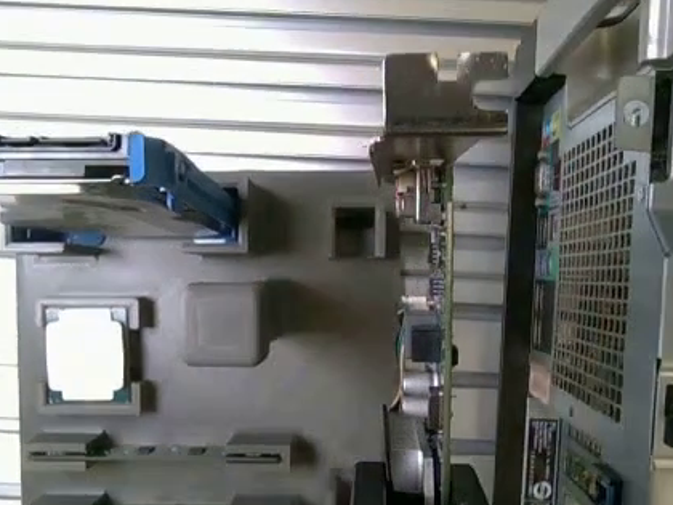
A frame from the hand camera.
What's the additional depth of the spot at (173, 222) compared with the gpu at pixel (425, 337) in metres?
0.143
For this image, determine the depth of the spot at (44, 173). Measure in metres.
0.213
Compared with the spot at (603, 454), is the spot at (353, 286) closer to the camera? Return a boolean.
False
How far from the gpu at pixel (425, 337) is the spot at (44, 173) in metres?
0.141
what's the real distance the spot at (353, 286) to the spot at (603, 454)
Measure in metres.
0.169
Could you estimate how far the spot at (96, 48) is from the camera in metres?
0.381
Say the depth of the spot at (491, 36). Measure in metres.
0.366
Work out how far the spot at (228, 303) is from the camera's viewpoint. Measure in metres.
0.218
